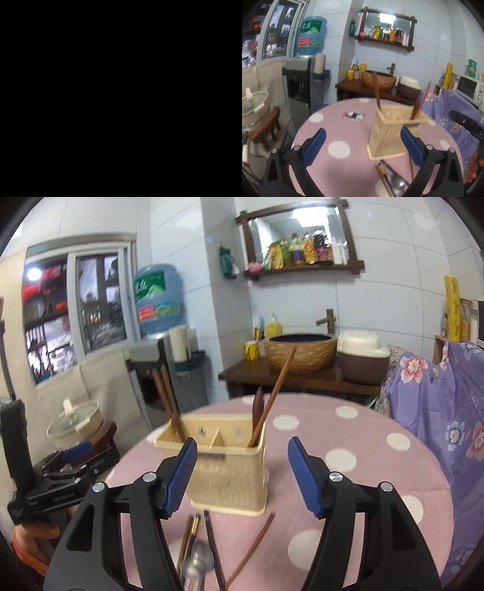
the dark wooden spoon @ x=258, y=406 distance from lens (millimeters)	235
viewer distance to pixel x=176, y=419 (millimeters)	268
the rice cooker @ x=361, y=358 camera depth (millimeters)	565
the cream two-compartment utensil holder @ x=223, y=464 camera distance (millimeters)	206
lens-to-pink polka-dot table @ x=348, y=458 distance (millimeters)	332
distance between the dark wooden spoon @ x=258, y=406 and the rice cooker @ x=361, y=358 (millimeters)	547
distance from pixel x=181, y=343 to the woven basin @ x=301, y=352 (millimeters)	551
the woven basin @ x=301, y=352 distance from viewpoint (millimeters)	747
